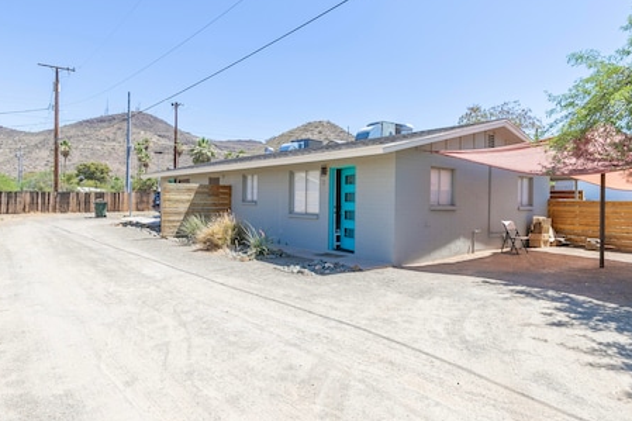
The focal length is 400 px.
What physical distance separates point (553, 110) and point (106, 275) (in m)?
9.21

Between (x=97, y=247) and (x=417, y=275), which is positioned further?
(x=97, y=247)

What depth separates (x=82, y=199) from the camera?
105ft

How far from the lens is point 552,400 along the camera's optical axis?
9.82ft

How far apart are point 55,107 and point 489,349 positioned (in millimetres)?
32021

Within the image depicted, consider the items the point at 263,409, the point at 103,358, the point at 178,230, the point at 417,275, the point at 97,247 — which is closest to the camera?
the point at 263,409

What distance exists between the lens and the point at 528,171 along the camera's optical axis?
8.76m

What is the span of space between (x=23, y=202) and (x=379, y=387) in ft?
110

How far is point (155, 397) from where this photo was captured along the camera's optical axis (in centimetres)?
316

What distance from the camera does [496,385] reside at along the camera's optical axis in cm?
325

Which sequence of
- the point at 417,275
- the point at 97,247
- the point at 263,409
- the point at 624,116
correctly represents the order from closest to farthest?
the point at 263,409
the point at 624,116
the point at 417,275
the point at 97,247

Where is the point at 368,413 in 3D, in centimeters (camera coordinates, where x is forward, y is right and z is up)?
(286, 37, -141)

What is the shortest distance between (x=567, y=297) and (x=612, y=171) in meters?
3.43

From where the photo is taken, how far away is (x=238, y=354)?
13.1 feet

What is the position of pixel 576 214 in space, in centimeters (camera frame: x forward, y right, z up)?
(1273, 866, -12)

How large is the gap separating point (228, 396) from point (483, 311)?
3666 millimetres

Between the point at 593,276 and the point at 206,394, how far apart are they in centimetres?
792

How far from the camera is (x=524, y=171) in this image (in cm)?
866

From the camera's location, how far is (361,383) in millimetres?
3313

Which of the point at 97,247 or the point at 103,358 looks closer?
the point at 103,358

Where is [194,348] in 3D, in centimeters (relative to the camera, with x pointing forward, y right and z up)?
(416, -120, -137)

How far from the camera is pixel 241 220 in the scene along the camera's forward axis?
14646mm

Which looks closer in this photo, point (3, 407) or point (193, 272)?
point (3, 407)
